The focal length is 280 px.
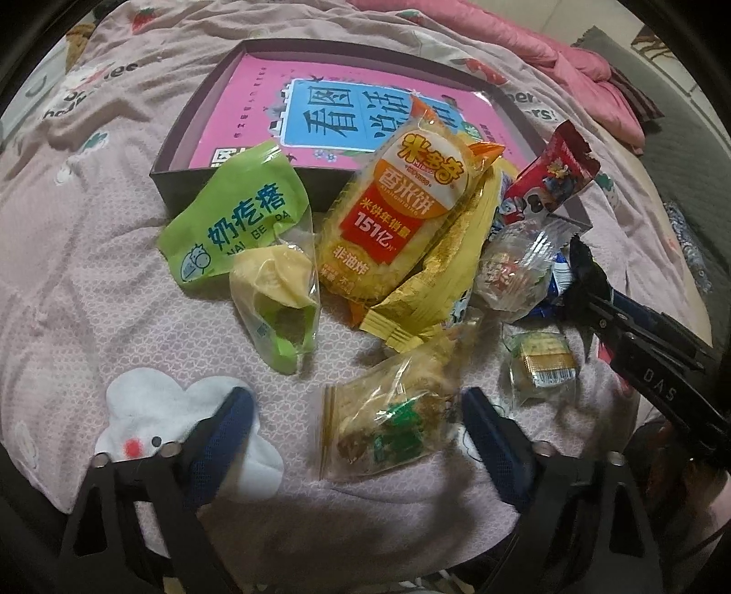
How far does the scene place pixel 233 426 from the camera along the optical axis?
0.09m

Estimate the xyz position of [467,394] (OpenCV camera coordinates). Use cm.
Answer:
(4.4, 3.3, 10.6)

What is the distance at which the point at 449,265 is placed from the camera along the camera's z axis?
0.322ft

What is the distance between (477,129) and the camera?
216 millimetres

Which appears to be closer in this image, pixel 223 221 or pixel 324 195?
pixel 223 221

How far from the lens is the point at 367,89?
20.0 cm

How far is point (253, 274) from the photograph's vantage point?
3.81 inches

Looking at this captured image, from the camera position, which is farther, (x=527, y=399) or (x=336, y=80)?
(x=336, y=80)

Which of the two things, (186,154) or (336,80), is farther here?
(336,80)

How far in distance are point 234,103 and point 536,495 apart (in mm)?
277

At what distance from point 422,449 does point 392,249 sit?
7.9cm

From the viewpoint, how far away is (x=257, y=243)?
0.11 m

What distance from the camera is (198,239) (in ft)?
0.34

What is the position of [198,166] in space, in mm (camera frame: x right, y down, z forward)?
(-98, -90, 134)

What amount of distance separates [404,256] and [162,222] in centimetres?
12.7

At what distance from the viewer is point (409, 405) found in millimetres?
87

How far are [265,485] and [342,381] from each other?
0.06 meters
